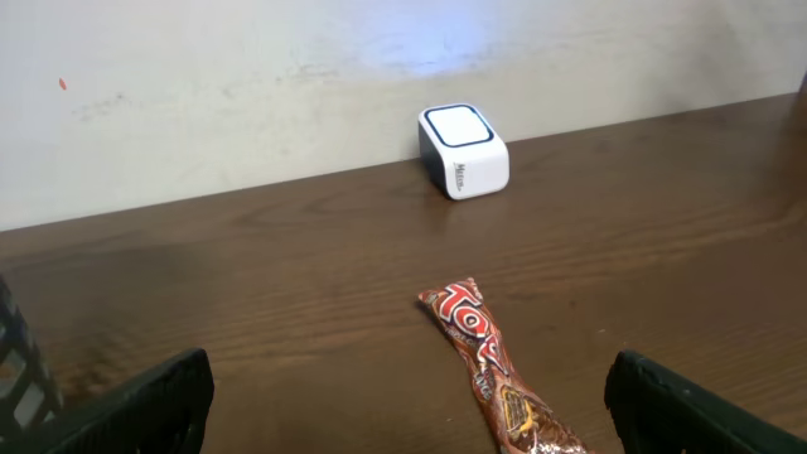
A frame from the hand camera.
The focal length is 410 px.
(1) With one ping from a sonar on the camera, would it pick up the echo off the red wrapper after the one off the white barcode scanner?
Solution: no
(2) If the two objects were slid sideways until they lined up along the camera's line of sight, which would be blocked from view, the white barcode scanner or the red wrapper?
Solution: the white barcode scanner
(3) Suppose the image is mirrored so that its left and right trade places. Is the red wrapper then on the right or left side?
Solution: left
